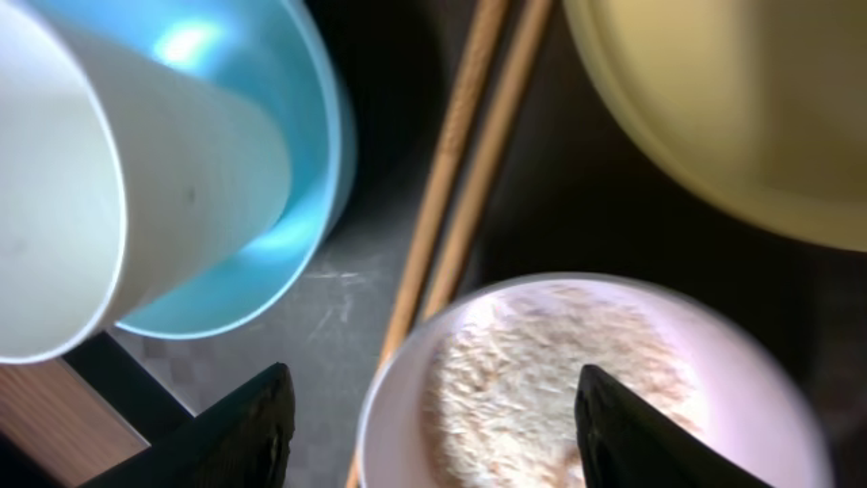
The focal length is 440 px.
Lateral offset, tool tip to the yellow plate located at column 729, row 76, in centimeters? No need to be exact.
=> right 9
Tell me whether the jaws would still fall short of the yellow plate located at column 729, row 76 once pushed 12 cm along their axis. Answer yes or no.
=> No.
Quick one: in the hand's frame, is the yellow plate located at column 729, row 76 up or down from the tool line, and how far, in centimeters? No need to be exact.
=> up 6
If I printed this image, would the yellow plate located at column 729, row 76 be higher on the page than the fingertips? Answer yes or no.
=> Yes.
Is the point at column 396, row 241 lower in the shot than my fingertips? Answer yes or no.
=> No.
